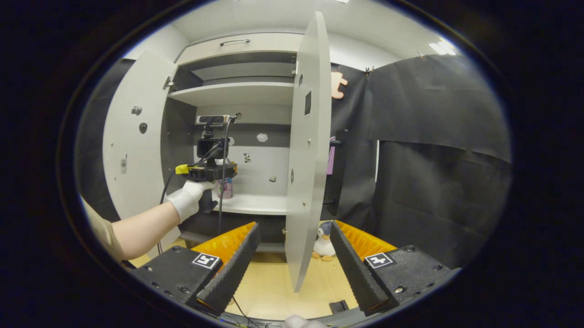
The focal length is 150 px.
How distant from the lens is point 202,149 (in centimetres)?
30.5

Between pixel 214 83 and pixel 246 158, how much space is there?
53.9 cm

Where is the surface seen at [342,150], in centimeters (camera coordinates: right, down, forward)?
(6.6, -2.6, 18.6)

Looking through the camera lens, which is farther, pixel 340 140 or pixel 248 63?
pixel 248 63

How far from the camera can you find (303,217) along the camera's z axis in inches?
8.07

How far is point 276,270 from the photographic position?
0.468m

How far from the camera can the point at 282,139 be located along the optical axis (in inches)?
24.75

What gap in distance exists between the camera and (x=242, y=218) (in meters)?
0.677

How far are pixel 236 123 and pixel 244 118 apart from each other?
46mm

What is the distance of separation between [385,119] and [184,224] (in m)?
1.344

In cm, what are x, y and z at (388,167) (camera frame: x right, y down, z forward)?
(61.2, 0.0, 78.2)

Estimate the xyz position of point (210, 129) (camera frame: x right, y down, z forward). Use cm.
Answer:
(-20.4, -10.7, 31.1)

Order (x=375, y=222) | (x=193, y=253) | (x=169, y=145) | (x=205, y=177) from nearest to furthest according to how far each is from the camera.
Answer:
(x=193, y=253)
(x=205, y=177)
(x=169, y=145)
(x=375, y=222)

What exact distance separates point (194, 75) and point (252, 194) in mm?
712

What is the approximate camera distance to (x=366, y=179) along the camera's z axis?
100.2cm

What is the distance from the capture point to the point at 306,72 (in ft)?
0.682

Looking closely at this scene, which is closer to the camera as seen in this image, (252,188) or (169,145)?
(169,145)

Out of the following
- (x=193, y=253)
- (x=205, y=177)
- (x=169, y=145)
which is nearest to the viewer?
(x=193, y=253)

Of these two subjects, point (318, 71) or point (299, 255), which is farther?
point (299, 255)

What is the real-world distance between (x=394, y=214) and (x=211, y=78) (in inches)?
55.96

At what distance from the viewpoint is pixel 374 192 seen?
3.281ft

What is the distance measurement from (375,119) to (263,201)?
959 mm

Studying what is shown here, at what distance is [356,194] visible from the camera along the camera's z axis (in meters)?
1.019
